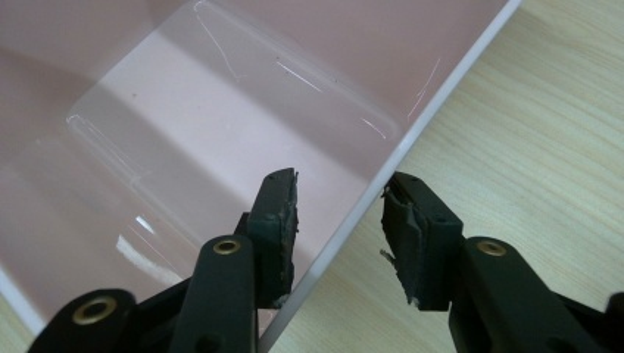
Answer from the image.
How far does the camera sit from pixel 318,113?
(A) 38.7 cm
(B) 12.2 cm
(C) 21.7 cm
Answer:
(C)
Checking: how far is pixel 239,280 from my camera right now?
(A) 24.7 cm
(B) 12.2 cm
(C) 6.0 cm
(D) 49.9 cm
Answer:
(C)
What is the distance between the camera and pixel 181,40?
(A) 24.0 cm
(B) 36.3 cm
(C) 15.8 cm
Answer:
(A)
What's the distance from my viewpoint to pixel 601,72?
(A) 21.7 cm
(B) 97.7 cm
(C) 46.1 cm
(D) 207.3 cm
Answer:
(A)
